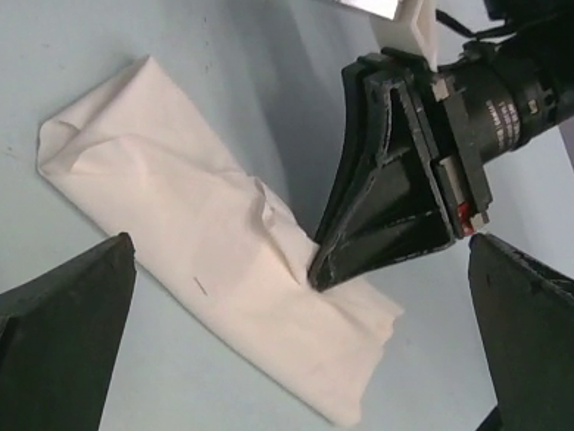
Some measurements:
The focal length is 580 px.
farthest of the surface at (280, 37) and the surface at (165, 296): The surface at (280, 37)
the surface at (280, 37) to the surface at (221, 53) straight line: 53 mm
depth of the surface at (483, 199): 297 mm
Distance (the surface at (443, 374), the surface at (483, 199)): 159 mm
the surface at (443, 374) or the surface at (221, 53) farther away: The surface at (443, 374)
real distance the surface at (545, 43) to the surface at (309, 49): 147 mm
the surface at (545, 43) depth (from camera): 298 mm
